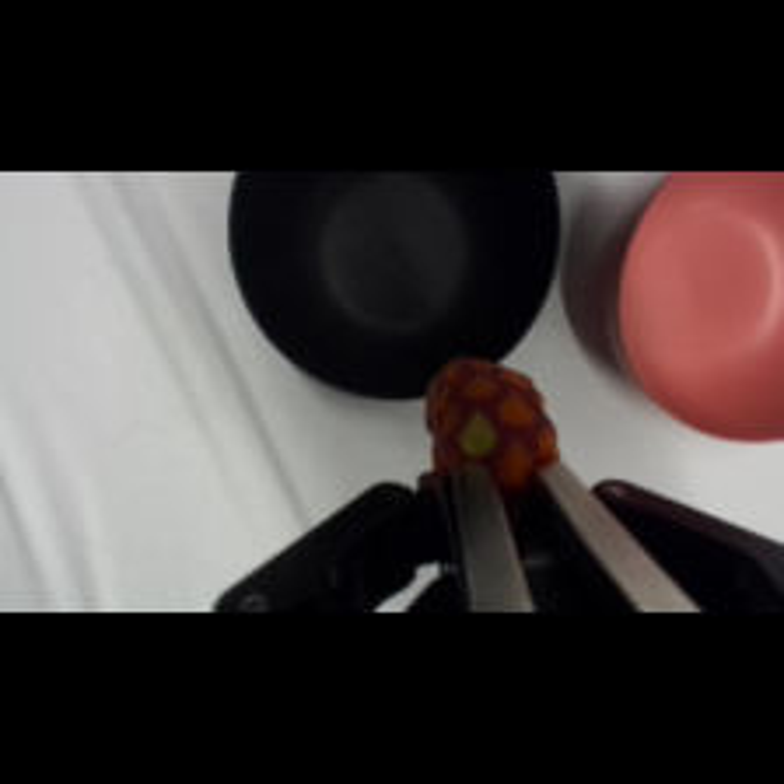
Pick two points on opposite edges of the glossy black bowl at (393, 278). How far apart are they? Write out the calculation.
Actual size ≈ 16.8 cm
Edges: (239, 285), (547, 285)
Size in pixels = 547 − 239 = 308 px
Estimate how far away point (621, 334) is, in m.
0.234
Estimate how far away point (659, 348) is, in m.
0.291
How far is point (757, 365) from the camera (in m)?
0.285
